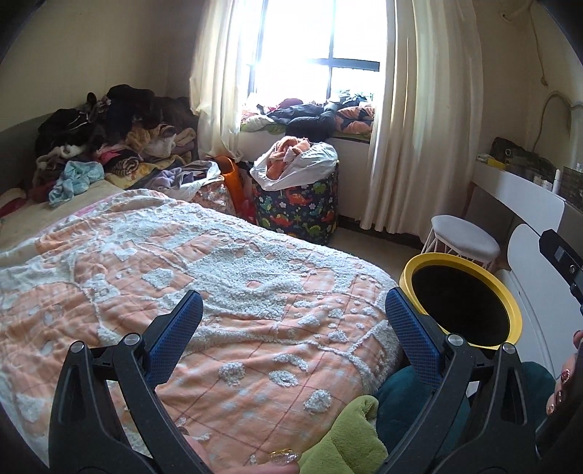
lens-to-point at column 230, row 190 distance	63.3 inches
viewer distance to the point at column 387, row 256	53.2 inches
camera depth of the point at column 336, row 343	9.7 inches
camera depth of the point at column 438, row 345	2.4 inches
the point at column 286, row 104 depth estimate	65.4 inches
